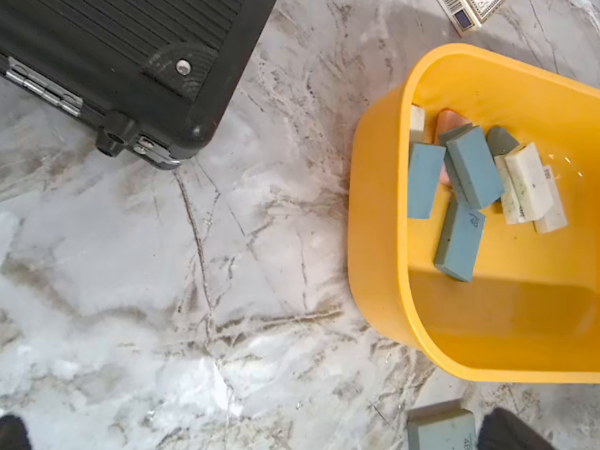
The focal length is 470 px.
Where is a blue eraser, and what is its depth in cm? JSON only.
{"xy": [426, 156], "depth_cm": 28.0}
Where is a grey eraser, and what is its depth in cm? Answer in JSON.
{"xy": [440, 436], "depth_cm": 27.7}
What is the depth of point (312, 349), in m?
0.263
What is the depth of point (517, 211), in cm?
31.0
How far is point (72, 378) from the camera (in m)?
0.215
